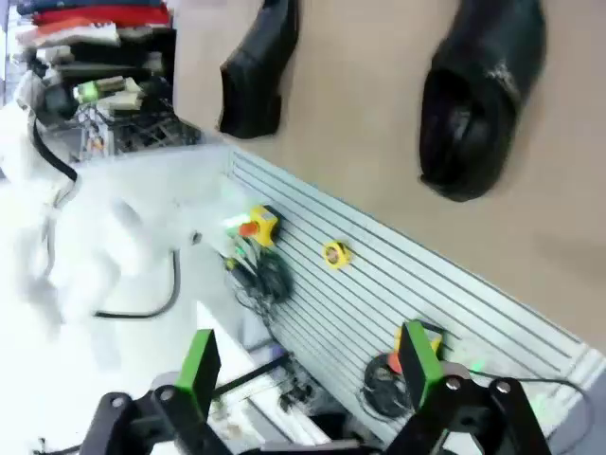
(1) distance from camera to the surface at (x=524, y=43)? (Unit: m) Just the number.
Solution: 0.219
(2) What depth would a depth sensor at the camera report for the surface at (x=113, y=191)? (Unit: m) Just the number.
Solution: 1.643
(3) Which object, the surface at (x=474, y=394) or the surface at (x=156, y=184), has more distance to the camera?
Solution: surface at (x=156, y=184)
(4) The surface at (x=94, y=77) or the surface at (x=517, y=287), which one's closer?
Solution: surface at (x=517, y=287)
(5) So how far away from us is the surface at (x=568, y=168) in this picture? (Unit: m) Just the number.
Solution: 0.253
